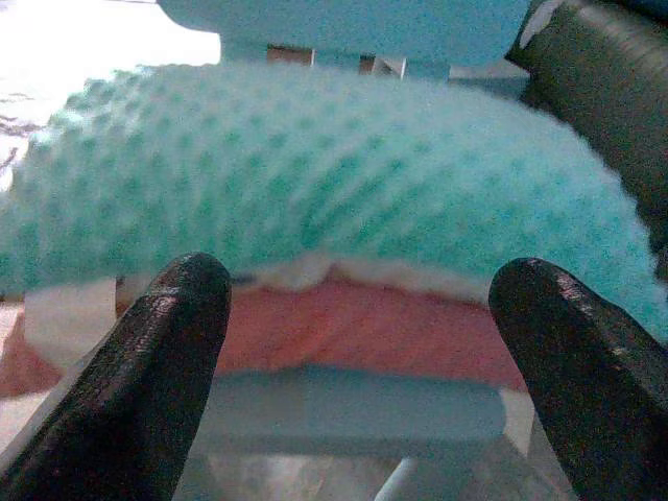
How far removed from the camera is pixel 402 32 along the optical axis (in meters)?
0.405

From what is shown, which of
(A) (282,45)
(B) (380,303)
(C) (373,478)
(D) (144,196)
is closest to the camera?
(D) (144,196)

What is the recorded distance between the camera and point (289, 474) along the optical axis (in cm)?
57.0

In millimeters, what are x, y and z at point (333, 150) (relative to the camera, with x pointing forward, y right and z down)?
(227, -2, -54)

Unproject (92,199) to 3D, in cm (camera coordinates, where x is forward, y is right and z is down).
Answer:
(21.4, -12.3, -2.6)

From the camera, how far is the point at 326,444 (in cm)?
30.6

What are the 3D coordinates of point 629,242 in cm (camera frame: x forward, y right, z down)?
(23.5, 16.2, -0.5)

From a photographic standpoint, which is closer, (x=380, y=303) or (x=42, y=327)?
(x=42, y=327)

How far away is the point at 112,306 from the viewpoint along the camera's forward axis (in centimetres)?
22.4

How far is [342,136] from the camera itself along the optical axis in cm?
23.3

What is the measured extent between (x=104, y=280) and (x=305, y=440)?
0.176 m

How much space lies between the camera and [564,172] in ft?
0.792

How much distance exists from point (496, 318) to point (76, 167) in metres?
0.217

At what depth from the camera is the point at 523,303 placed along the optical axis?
0.093 m

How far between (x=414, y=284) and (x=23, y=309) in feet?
0.682

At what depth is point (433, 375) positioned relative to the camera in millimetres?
298

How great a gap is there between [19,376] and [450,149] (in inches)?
11.44

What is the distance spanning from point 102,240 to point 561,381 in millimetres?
210

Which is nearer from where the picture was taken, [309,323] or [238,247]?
[238,247]

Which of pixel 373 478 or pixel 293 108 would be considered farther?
pixel 373 478

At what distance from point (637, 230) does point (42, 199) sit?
12.57 inches

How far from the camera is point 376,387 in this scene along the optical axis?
31.6 cm

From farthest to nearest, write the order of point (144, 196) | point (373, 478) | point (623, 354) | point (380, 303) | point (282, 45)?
point (373, 478)
point (282, 45)
point (380, 303)
point (144, 196)
point (623, 354)
